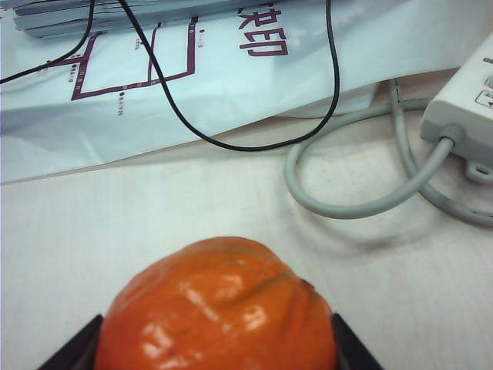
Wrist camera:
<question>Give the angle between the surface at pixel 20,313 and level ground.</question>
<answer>0 degrees.</answer>
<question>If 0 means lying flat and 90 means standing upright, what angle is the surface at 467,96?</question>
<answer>2 degrees.</answer>
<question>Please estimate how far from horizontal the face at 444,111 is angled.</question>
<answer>82 degrees.</answer>
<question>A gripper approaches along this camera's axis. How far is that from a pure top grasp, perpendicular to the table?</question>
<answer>39 degrees.</answer>
